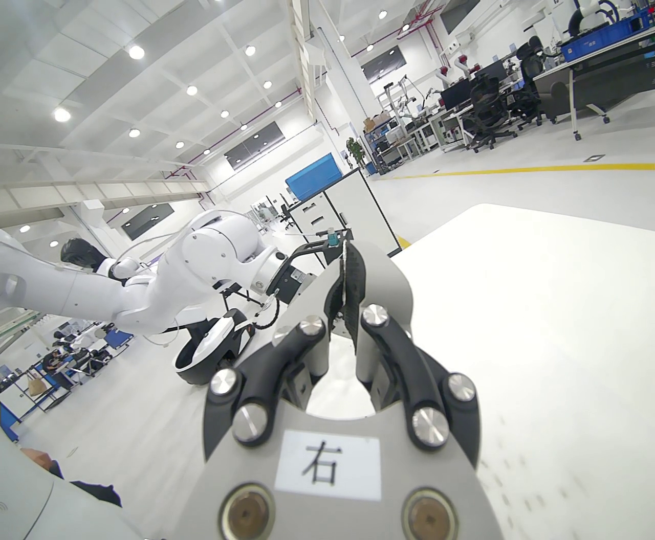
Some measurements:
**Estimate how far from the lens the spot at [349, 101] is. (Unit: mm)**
5508 millimetres

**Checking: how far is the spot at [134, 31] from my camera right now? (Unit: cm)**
304.6 centimetres

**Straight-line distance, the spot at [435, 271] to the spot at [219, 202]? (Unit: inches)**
273.3 inches

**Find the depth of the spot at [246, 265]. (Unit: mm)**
353 millimetres

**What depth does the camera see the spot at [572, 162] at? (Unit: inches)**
77.5 inches

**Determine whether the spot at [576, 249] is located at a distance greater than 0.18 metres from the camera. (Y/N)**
Y

